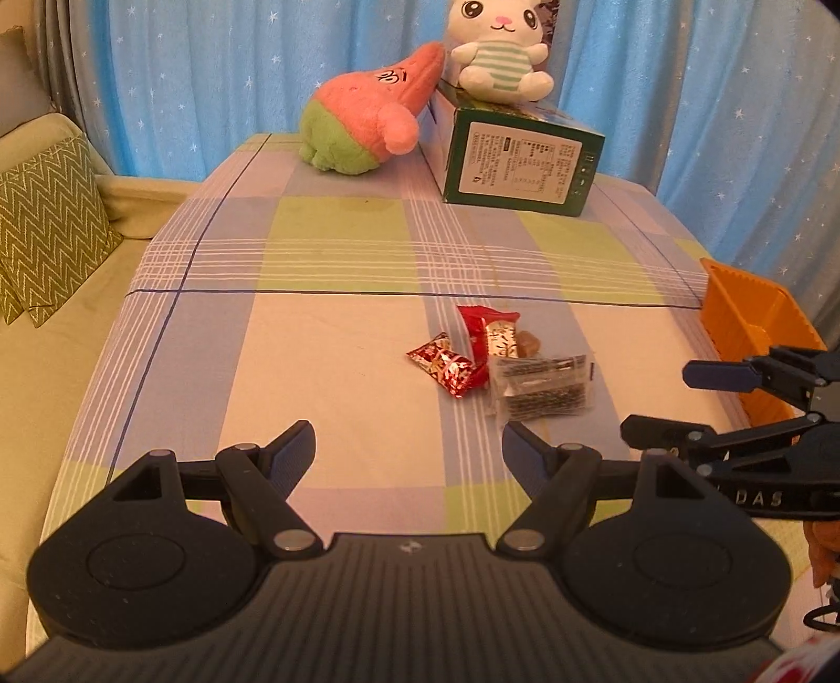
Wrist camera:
How far does the red foil candy at pixel (447,364) extend at its longest, in metres?
0.047 metres.
Which has the lower depth value, the green box or the red-and-white packet?
The red-and-white packet.
Determine whether the red foil candy at pixel (447,364) is wider than 0.04 metres.
Nope.
Which is farther out, the white rabbit plush or the checked cloth?
The white rabbit plush.
What's the as-the-crow-flies distance from the small brown candy at pixel (527,342) to the green box at pixel (517,168), in metres?
0.260 metres.
What is the depth value of the red foil candy at pixel (447,364), in metres?
0.282 metres.
